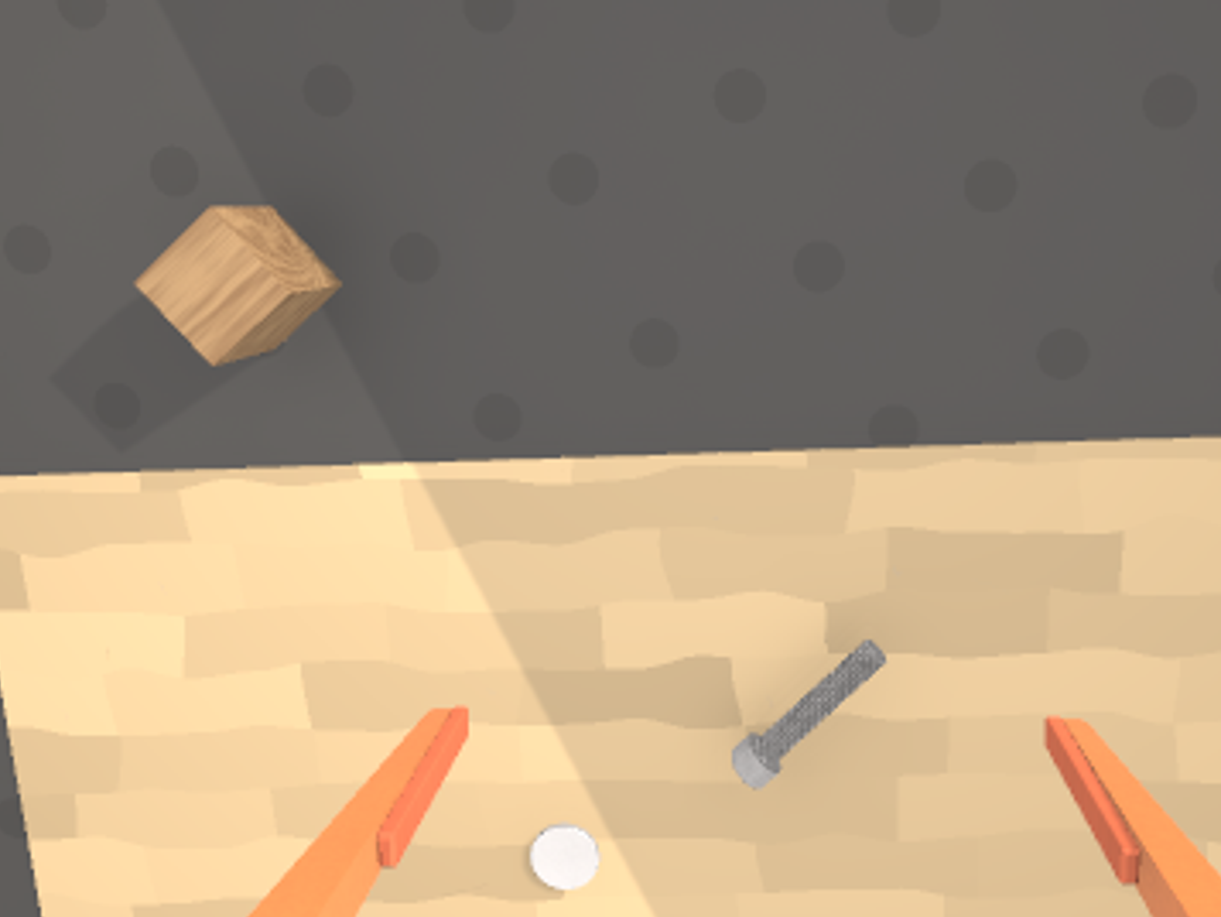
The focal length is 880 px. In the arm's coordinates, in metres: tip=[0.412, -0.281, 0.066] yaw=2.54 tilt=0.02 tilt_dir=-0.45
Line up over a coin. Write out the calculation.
Coin: at (566, 857)
Going straight down, the gripper lands at: (760, 476)
Error right in the picture ≈ -0.055 m
Error up in the picture ≈ -0.112 m
Picture right, in the arm's axes = (cos(yaw), sin(yaw)) = (cos(2.54), sin(2.54)) = (-0.824, 0.566)
Picture up, in the arm's axes = (-sin(yaw), cos(yaw)) = (-0.566, -0.824)
Move = error right · picture right + error up · picture up = -0.055 · (-0.824, 0.566) + (-0.112) · (-0.566, -0.824) = (0.109, 0.061) m
Goal = tip + move = (0.412, -0.281) + (0.109, 0.061) = (0.521, -0.220) m
Distance to move = √(0.109² + 0.061²) = 0.125 m
Already lined up (within 0.02 m)? 0.125 ≥ 0.02, so no
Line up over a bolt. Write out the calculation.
Bolt: at (805, 716)
Going straight down, the gripper lands at: (760, 476)
Error right in the picture ≈ 0.011 m
Error up in the picture ≈ -0.063 m
Picture right, in the arm's axes = (cos(yaw), sin(yaw)) = (cos(2.54), sin(2.54)) = (-0.824, 0.566)
Picture up, in the arm's axes = (-sin(yaw), cos(yaw)) = (-0.566, -0.824)
Move = error right · picture right + error up · picture up = 0.011 · (-0.824, 0.566) + (-0.063) · (-0.566, -0.824) = (0.027, 0.058) m
Goal = tip + move = (0.412, -0.281) + (0.027, 0.058) = (0.439, -0.223) m
Distance to move = √(0.027² + 0.058²) = 0.064 m
Already lined up (within 0.02 m)? 0.064 ≥ 0.02, so no
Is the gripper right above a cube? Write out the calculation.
Cube: at (237, 282)
Going straight down, the gripper lands at: (760, 476)
Error right in the picture ≈ -0.122 m
Error up in the picture ≈ 0.054 m
Picture right, in the arm's axes = (cos(yaw), sin(yaw)) = (cos(2.54), sin(2.54)) = (-0.824, 0.566)
Picture up, in the arm's axes = (-sin(yaw), cos(yaw)) = (-0.566, -0.824)
Move = error right · picture right + error up · picture up = -0.122 · (-0.824, 0.566) + 0.054 · (-0.566, -0.824) = (0.070, -0.114) m
Goal = tip + move = (0.412, -0.281) + (0.070, -0.114) = (0.482, -0.395) m
Distance to move = √(0.070² + (-0.114)²) = 0.134 m
Lined up (within 0.02 m)? 0.134 ≥ 0.02, so no
